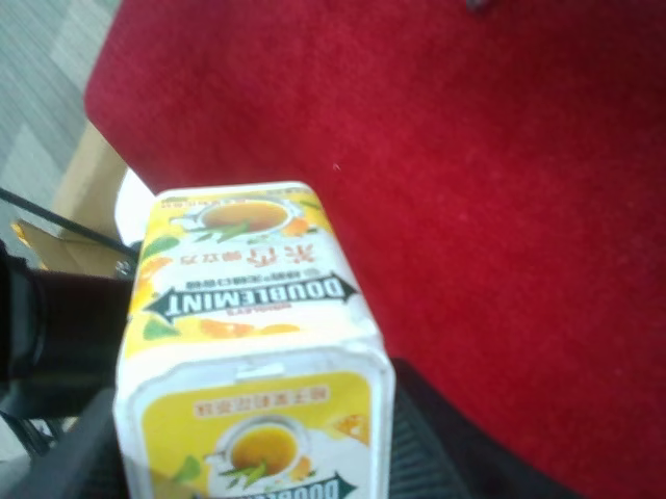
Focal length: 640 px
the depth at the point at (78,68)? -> That's 1899 mm.
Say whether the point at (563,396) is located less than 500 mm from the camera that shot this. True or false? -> true
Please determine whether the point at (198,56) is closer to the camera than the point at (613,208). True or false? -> false
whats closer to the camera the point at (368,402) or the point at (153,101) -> It looks like the point at (368,402) is nearer.
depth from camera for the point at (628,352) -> Its depth is about 304 mm.
